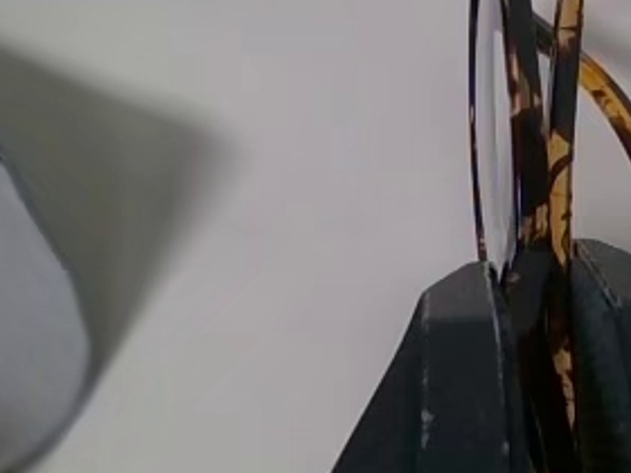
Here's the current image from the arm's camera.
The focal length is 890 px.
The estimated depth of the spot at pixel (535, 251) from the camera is 8.2 cm.
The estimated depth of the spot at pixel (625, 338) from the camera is 6.9 cm.
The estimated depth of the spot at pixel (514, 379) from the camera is 7.0 cm.
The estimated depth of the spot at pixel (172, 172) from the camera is 18.2 cm.
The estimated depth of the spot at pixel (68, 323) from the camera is 17.4 cm.
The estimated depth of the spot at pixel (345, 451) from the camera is 6.9 cm.
